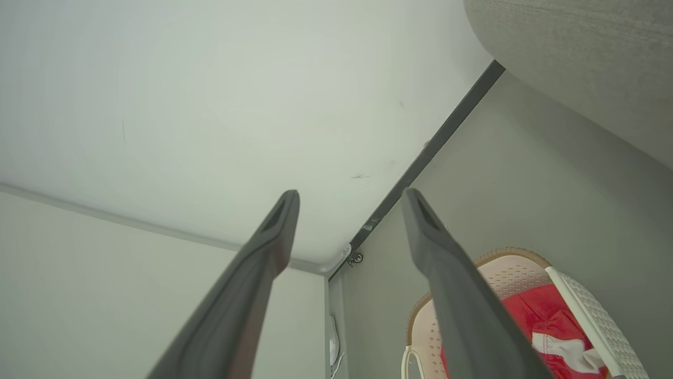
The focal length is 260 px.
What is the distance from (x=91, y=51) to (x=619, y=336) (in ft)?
3.303

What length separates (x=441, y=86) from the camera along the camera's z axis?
65.9 cm

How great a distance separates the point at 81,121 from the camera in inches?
25.65

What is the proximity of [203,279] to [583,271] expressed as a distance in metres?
0.966

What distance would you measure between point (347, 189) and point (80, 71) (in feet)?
2.434

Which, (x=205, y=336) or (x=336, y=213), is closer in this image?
(x=205, y=336)

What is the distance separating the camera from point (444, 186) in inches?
28.35

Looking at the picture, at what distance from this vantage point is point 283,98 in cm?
65.2

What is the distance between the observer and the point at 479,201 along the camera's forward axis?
0.599 m

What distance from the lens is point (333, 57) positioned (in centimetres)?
59.6

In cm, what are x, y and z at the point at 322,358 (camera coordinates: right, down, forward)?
(-5.0, 55.9, 85.1)

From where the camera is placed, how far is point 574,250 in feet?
1.329

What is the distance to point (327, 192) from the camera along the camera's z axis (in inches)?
34.21

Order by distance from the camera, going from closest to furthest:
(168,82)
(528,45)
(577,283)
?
(528,45) → (577,283) → (168,82)

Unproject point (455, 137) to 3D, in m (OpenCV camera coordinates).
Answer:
(0.330, -0.141, 0.736)

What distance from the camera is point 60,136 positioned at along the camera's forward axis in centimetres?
67.3

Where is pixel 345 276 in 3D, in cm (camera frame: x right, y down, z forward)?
(3.3, 36.9, 108.5)

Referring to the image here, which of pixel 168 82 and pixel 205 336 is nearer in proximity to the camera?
pixel 205 336

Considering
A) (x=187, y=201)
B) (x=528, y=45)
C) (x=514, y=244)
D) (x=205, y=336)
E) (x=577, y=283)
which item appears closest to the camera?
(x=205, y=336)

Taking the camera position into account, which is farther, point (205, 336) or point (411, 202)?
point (411, 202)

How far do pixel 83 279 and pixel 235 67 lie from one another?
73.9 cm

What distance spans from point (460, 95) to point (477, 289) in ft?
2.383

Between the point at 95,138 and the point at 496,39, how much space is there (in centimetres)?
92.7
